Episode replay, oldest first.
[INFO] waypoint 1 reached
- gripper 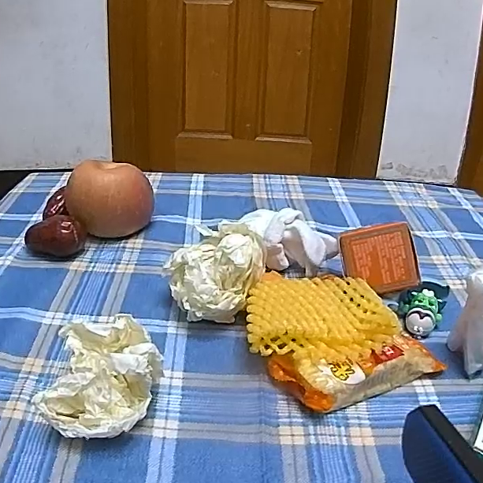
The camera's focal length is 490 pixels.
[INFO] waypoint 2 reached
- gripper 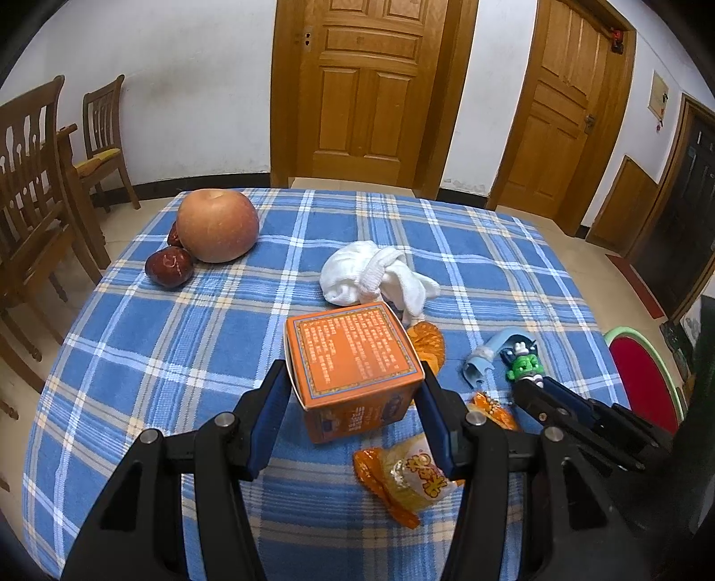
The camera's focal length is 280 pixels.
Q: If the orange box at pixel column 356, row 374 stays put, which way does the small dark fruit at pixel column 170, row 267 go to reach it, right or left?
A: right
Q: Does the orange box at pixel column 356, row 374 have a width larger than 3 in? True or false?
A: false
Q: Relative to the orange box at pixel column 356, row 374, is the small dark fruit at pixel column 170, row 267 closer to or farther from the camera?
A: farther
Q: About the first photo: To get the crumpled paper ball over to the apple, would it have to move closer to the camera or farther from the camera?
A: farther
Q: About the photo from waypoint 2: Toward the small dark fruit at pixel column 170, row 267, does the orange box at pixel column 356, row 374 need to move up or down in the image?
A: up
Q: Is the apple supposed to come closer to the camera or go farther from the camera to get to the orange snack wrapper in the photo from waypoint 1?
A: closer
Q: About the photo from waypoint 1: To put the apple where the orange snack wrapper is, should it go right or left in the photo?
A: right
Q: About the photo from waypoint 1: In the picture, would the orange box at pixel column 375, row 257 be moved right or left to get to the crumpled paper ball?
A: left
